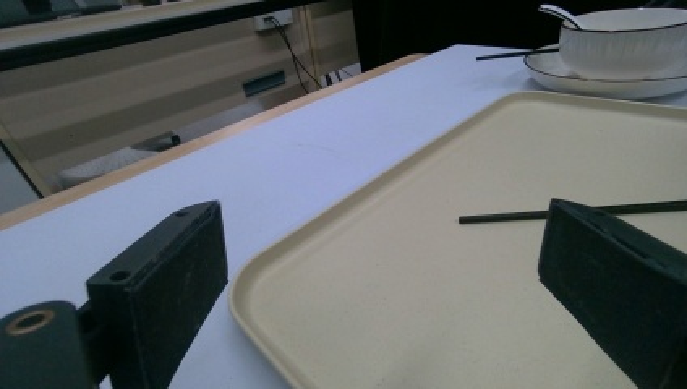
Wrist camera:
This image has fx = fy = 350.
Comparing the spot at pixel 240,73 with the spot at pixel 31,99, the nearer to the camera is the spot at pixel 31,99.
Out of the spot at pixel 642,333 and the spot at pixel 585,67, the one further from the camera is the spot at pixel 585,67.
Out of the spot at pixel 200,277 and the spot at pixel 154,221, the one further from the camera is the spot at pixel 154,221.
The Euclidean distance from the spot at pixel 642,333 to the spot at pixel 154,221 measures 12.1 in.
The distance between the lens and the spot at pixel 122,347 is 2.4 in.
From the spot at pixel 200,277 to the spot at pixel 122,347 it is 0.9 in.
